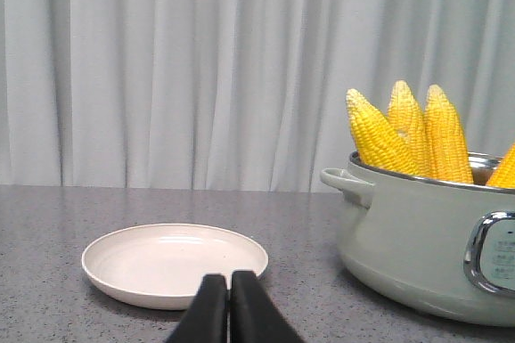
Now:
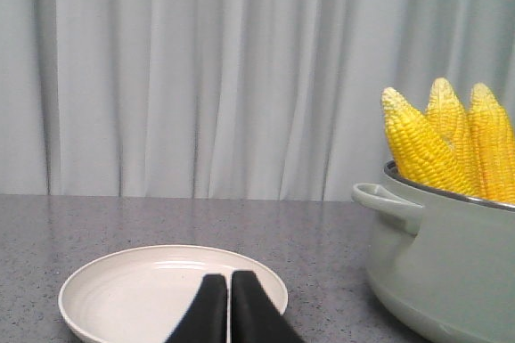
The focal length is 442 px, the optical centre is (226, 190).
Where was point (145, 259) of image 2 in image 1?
[150, 235]
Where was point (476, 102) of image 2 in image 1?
[430, 101]
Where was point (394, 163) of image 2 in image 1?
[357, 152]
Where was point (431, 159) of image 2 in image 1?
[385, 147]
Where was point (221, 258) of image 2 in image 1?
[215, 235]
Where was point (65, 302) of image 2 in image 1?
[86, 262]
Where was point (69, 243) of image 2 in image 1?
[84, 224]
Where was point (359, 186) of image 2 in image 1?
[326, 170]
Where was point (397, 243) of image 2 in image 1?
[356, 216]
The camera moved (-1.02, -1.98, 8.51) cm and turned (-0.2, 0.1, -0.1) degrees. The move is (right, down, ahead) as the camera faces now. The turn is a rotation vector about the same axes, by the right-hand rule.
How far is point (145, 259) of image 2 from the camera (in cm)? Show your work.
Match in image 1: (150, 235)
Lens distortion: small
With the camera's turn undone = (150, 235) rotated by (0.2, -0.1, 0.1) degrees = (149, 233)
Disparity in y = 233 - 259 = -26 px
Pixels from centre = 233 - 190 = 43 px
Depth = (focal length * move down - pixels from centre * move ahead) / disparity = (442 * (-1.98) - 43 * 8.51) / (-26) = (-875.16 - 365.93) / (-26) = -1241.09 / (-26) = 47.7 cm
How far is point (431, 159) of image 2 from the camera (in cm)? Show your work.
Match in image 1: (385, 147)
Lens distortion: small
With the camera's turn undone = (385, 147) rotated by (0.2, -0.1, 0.1) degrees = (384, 146)
Disparity in x = 384 - 431 = -47 px
Pixels from centre = 384 - 226 = 158 px
Depth = (focal length * move right - pixels from centre * move ahead) / disparity = (442 * (-1.02) - 158 * 8.51) / (-47) = (-450.84 - 1344.58) / (-47) = -1795.42 / (-47) = 38.2 cm
